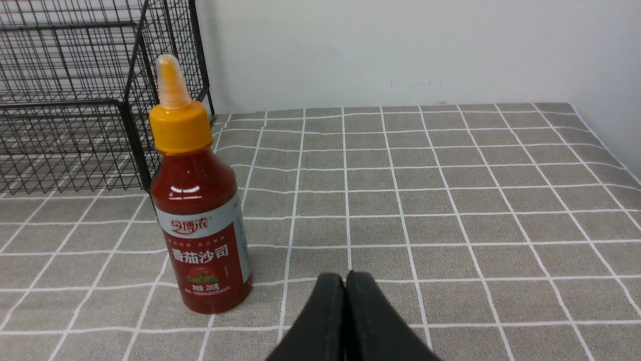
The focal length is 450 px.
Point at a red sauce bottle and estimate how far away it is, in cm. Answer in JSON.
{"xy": [194, 188], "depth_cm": 27.3}
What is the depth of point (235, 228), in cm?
30.2
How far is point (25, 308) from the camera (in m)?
0.331
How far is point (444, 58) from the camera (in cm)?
55.9
